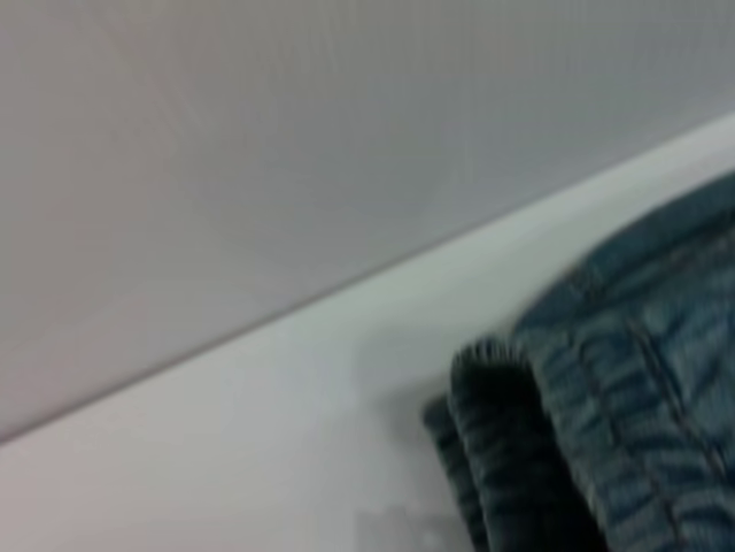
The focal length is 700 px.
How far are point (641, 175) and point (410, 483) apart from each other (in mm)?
189

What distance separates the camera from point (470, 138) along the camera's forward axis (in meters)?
0.287

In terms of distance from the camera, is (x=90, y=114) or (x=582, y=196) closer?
(x=90, y=114)

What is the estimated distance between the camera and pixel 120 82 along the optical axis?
0.211 m

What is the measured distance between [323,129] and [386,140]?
0.029 metres

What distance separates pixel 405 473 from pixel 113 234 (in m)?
0.156

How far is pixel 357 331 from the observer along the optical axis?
344mm

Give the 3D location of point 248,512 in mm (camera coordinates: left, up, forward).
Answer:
(49, -102, 309)

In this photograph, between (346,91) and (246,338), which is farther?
(246,338)

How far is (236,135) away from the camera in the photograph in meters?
0.239

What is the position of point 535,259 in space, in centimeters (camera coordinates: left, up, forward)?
(-8.6, 1.0, 34.2)

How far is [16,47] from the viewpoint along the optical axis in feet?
0.639

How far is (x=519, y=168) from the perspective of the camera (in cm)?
31.9

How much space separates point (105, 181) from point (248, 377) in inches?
5.48

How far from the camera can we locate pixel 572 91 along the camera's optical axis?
0.286 meters

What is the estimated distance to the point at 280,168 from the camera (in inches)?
10.23

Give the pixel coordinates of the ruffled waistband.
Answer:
(505, 449)
